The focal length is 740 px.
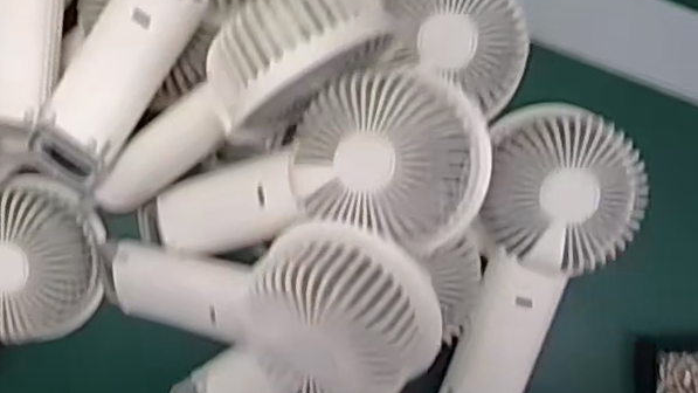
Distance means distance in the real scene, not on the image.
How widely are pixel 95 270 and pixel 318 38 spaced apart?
19.1cm

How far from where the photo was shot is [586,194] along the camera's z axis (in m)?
0.376

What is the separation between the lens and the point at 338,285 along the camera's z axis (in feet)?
1.043

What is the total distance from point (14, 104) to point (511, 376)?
28.6cm

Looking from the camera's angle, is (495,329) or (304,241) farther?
(495,329)

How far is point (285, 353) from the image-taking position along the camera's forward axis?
327 mm

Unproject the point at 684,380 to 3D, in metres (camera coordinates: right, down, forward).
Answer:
(0.176, 0.098, 0.407)

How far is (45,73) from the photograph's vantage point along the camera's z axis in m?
0.347

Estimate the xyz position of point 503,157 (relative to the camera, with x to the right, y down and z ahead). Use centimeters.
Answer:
(7.6, -1.9, 38.2)

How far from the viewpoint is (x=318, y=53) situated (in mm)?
300

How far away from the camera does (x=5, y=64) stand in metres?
0.341

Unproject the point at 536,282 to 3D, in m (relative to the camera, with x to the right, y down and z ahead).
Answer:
(0.094, 0.044, 0.385)

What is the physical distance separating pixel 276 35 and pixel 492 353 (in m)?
0.195

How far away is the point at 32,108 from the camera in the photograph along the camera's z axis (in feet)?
1.131

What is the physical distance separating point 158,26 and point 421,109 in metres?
0.125

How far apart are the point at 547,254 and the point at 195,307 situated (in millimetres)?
178

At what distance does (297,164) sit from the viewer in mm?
347

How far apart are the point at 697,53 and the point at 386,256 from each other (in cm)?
21.2

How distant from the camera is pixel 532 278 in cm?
38.4

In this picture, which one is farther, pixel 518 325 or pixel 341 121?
pixel 518 325

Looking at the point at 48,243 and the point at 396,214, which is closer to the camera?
the point at 396,214
